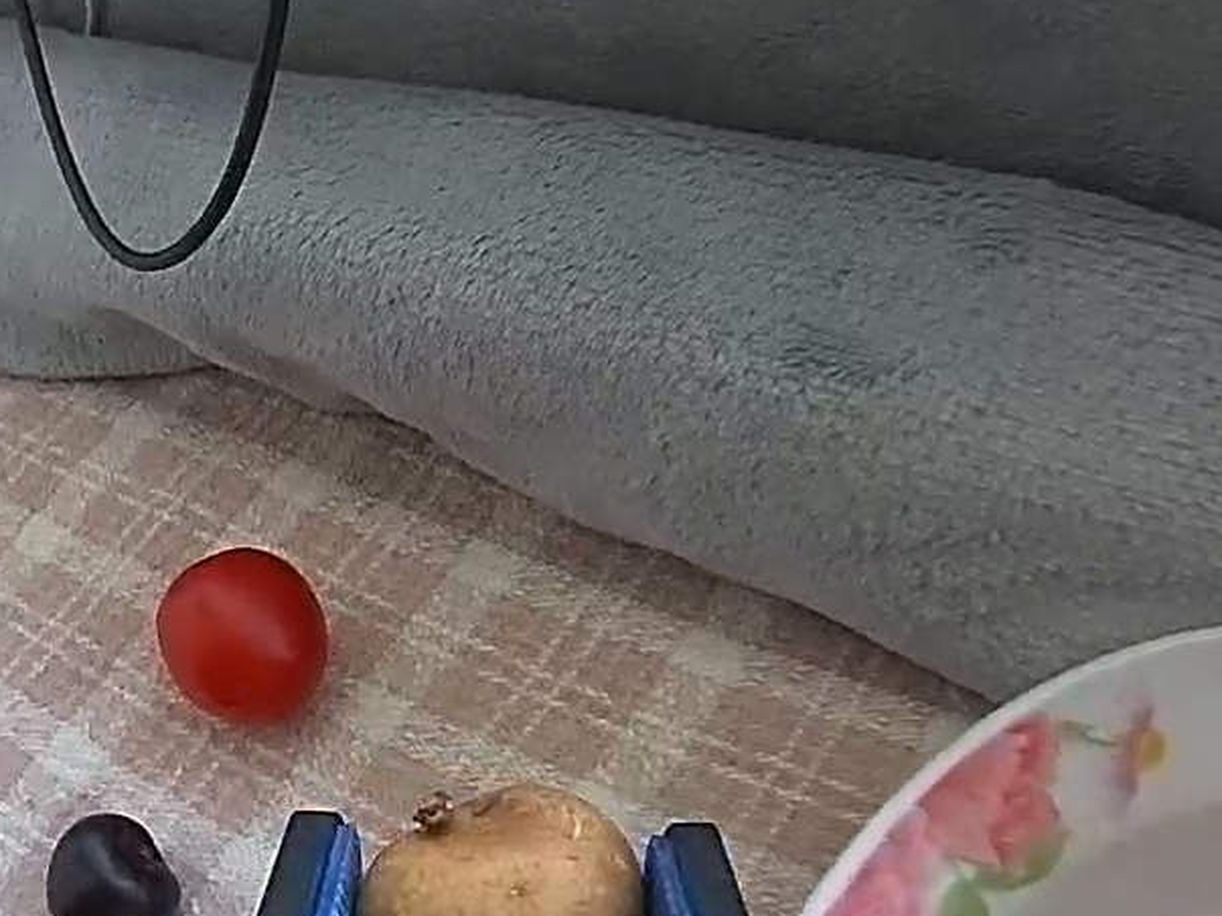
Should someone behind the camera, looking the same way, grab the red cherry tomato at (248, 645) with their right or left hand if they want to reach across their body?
Right.
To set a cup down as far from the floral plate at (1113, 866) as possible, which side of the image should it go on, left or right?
Left.
